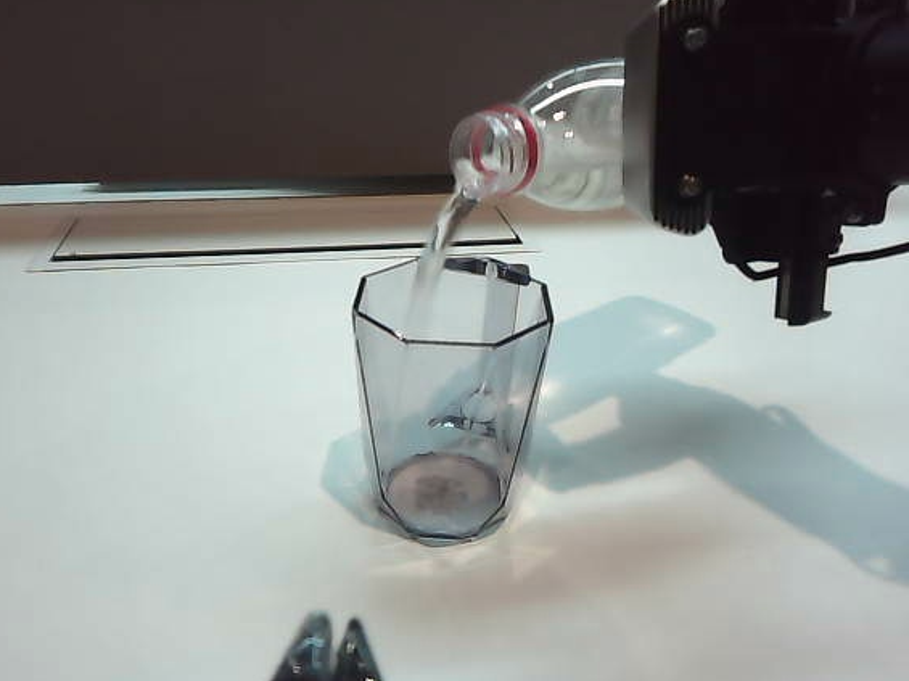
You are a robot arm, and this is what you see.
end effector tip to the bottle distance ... 24.2 centimetres
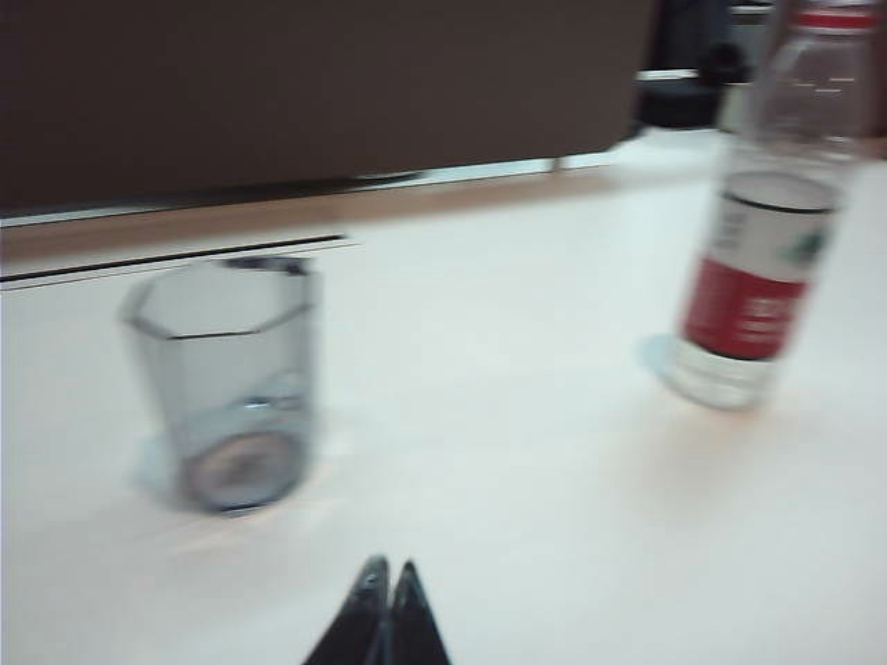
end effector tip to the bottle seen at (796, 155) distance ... 30.6 centimetres
